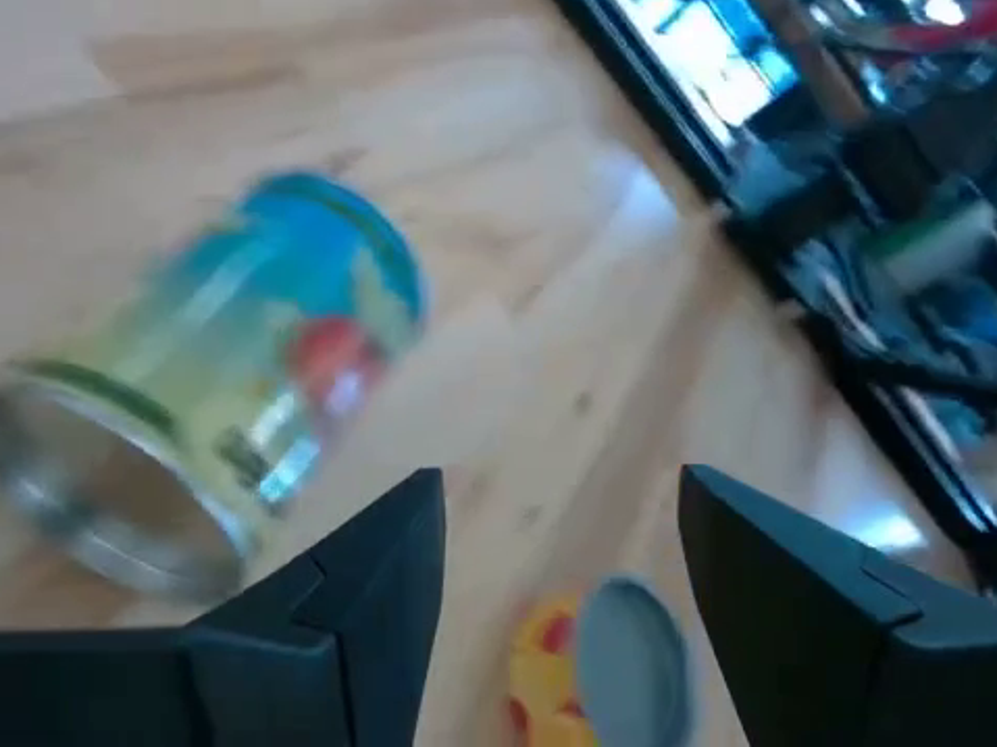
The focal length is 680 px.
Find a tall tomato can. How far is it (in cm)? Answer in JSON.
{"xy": [148, 431], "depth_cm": 12.3}
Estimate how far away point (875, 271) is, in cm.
56.4
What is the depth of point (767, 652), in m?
0.079
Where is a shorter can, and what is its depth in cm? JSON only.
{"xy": [602, 666], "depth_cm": 22.5}
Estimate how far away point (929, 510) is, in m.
0.619
